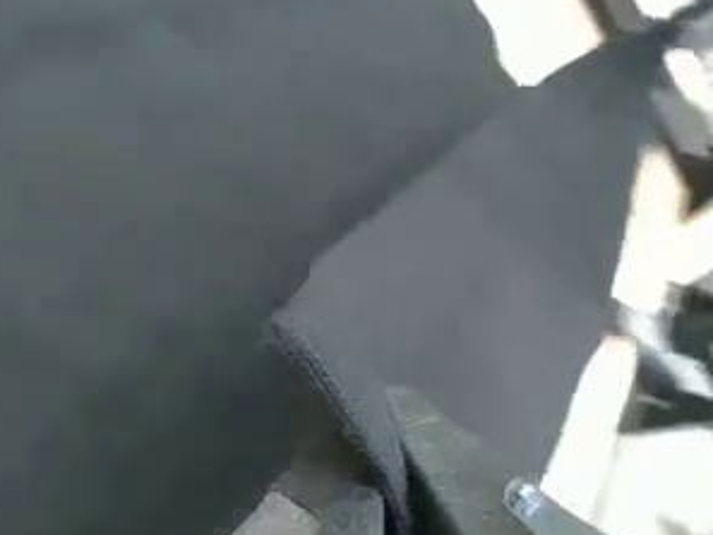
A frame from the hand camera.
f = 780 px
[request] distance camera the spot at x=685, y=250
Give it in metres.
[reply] 0.600 m
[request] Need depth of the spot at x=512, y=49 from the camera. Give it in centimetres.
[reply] 50.0 cm
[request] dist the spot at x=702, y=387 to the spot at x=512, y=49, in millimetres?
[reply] 415 mm
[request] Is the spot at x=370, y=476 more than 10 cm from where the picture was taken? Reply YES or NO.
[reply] NO
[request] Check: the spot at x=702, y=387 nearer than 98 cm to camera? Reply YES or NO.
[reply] YES
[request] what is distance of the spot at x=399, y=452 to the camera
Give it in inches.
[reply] 3.2 in
